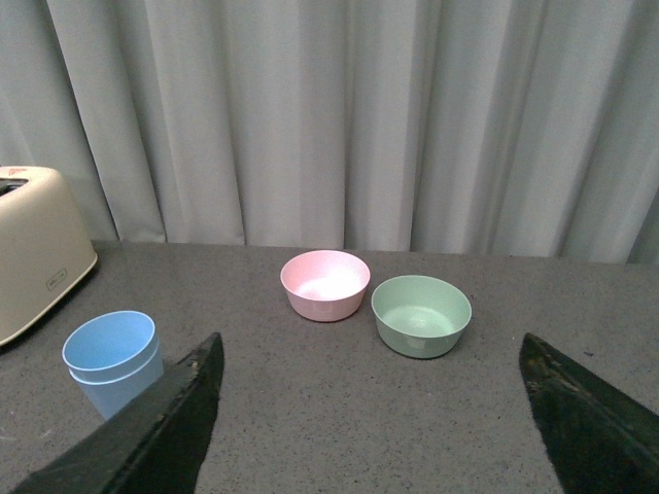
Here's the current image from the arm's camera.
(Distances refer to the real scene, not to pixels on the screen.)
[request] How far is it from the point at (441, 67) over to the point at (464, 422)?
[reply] My estimate is 0.470 metres.
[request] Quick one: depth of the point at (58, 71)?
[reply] Somewhere near 0.568 metres.
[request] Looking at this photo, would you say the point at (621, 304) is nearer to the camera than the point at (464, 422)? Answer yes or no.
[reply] no
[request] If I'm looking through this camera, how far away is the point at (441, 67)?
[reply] Close to 0.583 metres.
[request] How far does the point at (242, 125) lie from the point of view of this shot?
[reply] The camera is 0.611 metres from the point at (242, 125).
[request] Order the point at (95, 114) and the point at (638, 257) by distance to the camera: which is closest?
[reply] Closer: the point at (95, 114)
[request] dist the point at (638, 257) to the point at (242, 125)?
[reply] Just about 0.688 metres.
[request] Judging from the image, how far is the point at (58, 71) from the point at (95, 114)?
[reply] Straight line: 0.079 metres.
